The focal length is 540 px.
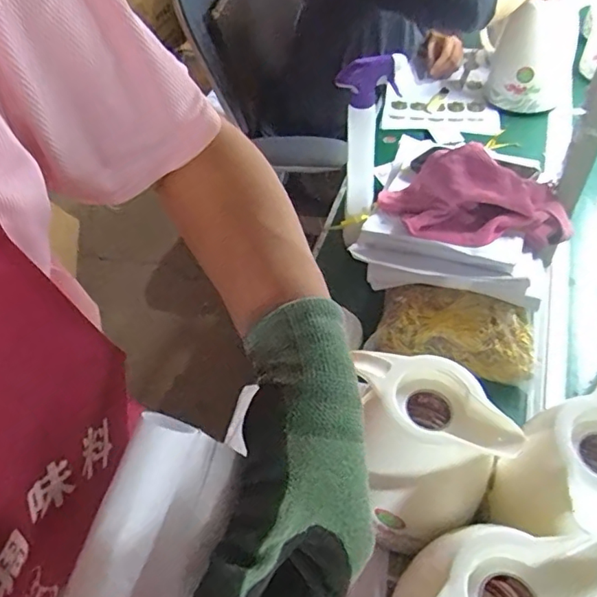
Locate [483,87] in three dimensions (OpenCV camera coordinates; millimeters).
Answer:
(391, -445, 1140)

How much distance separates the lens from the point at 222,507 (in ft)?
0.830

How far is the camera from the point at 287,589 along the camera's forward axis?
249 mm

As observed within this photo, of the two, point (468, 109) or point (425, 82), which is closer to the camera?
point (468, 109)

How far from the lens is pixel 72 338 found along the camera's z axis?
25.3 cm

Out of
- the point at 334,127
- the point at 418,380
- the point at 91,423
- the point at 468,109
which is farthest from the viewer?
the point at 334,127

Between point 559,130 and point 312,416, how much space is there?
1085 millimetres

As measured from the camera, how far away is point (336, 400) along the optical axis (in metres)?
0.258

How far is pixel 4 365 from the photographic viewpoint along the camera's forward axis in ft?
0.701

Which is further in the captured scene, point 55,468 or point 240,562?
point 55,468

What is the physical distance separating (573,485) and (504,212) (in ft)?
1.159

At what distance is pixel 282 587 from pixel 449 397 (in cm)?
28.1

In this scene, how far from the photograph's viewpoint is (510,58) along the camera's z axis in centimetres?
107.5

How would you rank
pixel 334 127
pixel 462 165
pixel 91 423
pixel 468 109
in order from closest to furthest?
1. pixel 91 423
2. pixel 462 165
3. pixel 468 109
4. pixel 334 127

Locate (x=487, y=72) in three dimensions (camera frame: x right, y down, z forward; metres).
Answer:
(0.401, -0.481, 1.149)

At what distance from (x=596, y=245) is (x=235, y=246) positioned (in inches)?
34.51

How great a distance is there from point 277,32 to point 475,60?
468mm

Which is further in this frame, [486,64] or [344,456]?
[486,64]

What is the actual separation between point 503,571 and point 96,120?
0.407 metres

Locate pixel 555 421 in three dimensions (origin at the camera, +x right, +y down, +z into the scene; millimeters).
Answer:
(214, 102, 459)

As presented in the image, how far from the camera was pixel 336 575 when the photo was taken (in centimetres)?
24.5

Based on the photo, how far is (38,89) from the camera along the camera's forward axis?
0.255m

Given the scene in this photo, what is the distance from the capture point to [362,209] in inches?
29.31
